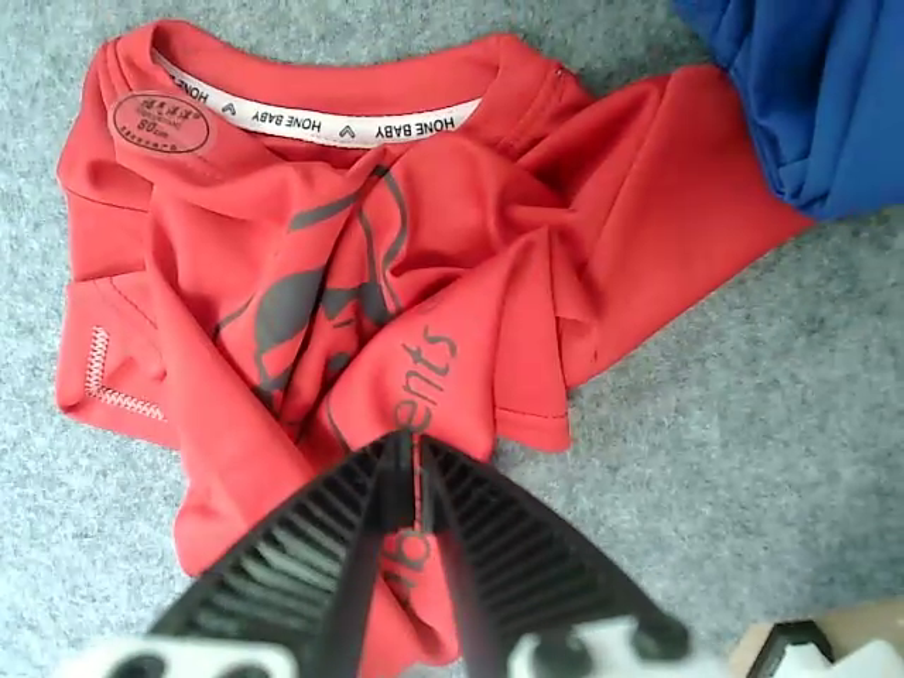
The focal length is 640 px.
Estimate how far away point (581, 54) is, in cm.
19.9
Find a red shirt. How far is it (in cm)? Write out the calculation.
Location: (352, 283)
Edge pixels: (64, 335), (740, 107)
Size in pixels = sqrt((740 - 64)^2 + (335 - 107)^2) = 713 px
Actual size ≈ 24.6 cm
Depth = focal length * actual size / size in pixels = 640 * 24.6 / 713 = 22.1 cm
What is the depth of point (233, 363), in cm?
20.4
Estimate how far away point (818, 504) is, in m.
0.221
